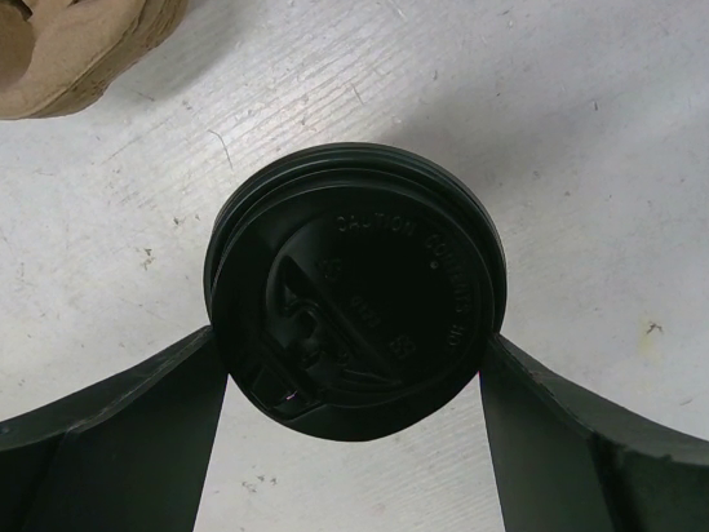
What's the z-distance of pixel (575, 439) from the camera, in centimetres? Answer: 7.5 cm.
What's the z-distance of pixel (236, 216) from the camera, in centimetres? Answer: 13.4 cm.
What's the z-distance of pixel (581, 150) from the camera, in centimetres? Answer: 22.9 cm.
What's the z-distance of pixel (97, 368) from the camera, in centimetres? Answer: 29.2 cm.
